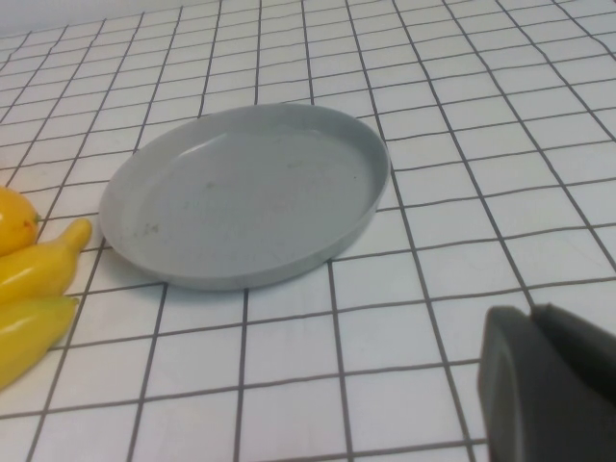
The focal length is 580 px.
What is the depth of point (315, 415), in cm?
26.3
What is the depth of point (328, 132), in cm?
43.6
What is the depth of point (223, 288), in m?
0.322
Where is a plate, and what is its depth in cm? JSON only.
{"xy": [244, 196], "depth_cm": 39.5}
